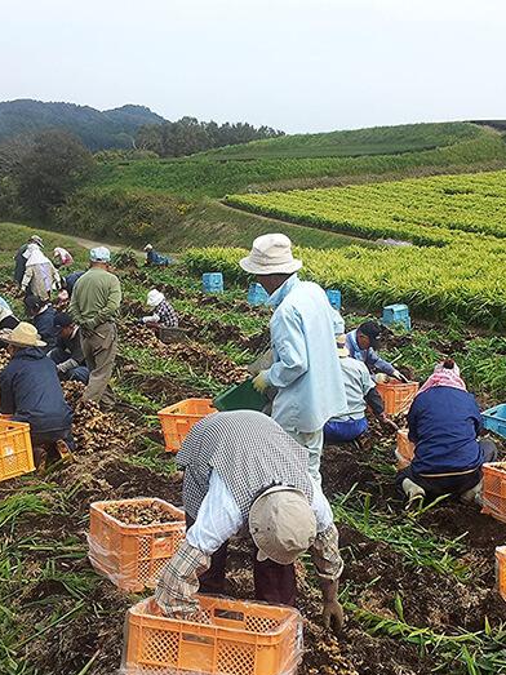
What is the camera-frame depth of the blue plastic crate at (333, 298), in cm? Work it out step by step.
Edges: (332, 288), (338, 311)
Real size across the view ~ 37.7 cm
Size in the image = sqrt((338 - 332)**2 + (311 - 288)**2) = 24 px
Focal length ~ 840 px
Distance from the camera = focal length * real size / size in the image = 840 * 37.7 / 24 = 1319.5 cm
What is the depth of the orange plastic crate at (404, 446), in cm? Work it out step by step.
Edges: (403, 427), (401, 469)
Real size across the view ~ 29.4 cm
Size in the image = sqrt((403 - 401)**2 + (469 - 427)**2) = 42 px
Distance from the camera = focal length * real size / size in the image = 840 * 29.4 / 42 = 588.0 cm
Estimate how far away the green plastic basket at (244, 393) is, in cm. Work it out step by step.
Edges: (213, 400), (268, 401)
Real size across the view ~ 29.9 cm
Size in the image = sqrt((268 - 213)**2 + (401 - 400)**2) = 55 px
Distance from the camera = focal length * real size / size in the image = 840 * 29.9 / 55 = 456.7 cm
